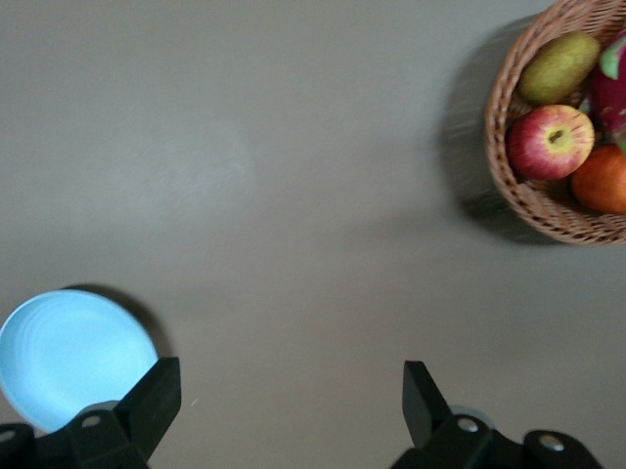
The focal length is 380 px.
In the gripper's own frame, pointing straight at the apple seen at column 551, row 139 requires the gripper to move up.
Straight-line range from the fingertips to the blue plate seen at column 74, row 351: 17.1in.
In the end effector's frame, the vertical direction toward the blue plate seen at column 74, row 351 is down.
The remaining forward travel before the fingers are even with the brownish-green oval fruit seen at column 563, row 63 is 7.5in.
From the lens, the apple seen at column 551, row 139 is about 13.9in away.
